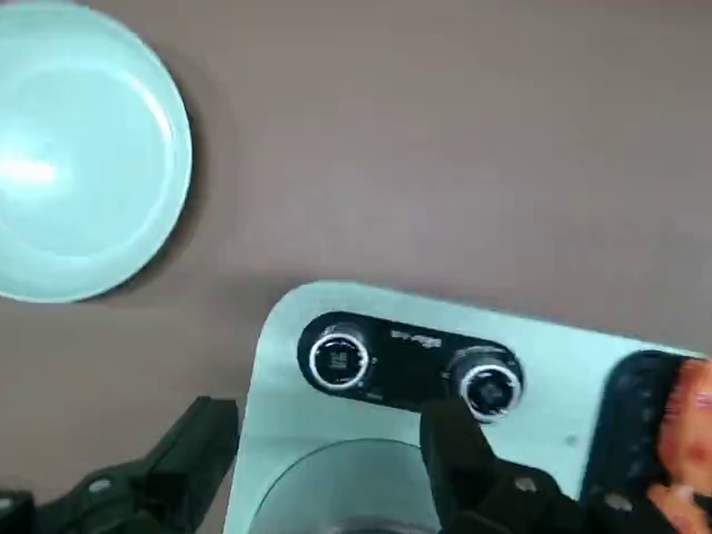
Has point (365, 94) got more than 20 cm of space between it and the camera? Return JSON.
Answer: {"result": true}
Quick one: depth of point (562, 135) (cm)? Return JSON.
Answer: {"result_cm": 30.6}
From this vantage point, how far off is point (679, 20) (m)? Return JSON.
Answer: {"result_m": 0.301}
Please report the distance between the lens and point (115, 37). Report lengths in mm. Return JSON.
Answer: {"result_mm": 295}
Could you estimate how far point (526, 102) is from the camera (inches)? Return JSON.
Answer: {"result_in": 12.0}
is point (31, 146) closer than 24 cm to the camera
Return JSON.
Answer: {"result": false}
